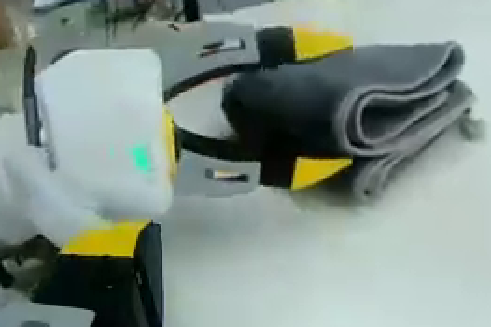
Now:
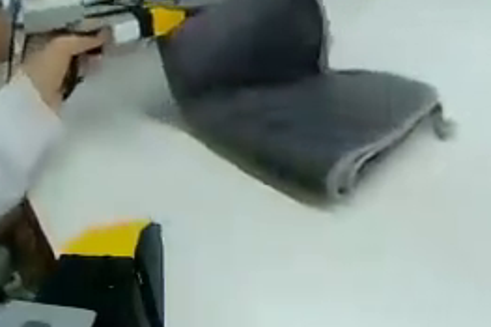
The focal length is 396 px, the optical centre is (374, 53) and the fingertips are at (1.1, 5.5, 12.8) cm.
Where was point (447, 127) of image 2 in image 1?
[475, 128]
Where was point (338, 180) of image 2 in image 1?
[367, 183]
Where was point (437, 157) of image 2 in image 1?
[465, 159]
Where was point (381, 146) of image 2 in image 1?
[412, 148]
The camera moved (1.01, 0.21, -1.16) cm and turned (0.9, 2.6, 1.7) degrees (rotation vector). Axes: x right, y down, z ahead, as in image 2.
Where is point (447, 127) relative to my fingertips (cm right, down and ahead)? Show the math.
Same point in image 1: (475, 128)
Lens distortion: too large to triangulate
Depth by eye ≈ 37.8 cm
Right of the camera ≈ 7.1 cm
Down from the camera ≈ 7.3 cm
Offset = (right, down, depth) − fingertips = (7.1, 7.3, 37.8) − (1.1, 5.5, 12.8) = (6.0, 1.8, 25.0) cm
Is that point where the fingertips would close? no
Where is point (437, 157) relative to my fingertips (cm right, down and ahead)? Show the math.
Same point in image 1: (465, 159)
Lens distortion: too large to triangulate
Depth by eye ≈ 34.3 cm
Right of the camera ≈ 5.7 cm
Down from the camera ≈ 9.4 cm
Offset = (right, down, depth) − fingertips = (5.7, 9.4, 34.3) − (1.1, 5.5, 12.8) = (4.6, 3.9, 21.5) cm
Is that point where the fingertips would close? no
